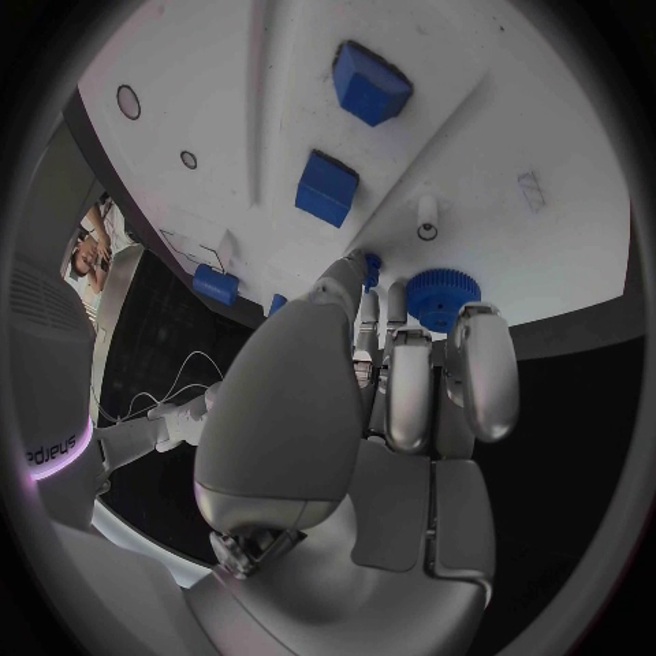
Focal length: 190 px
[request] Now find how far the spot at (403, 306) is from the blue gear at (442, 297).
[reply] 2.9 cm.
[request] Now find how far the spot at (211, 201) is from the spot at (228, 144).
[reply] 5.1 cm.
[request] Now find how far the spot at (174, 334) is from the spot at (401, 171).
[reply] 141.5 cm.
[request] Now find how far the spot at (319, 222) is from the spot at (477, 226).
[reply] 8.4 cm.
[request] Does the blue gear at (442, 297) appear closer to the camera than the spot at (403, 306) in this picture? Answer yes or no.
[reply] Yes.
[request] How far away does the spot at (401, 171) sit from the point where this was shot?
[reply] 5.7 cm.
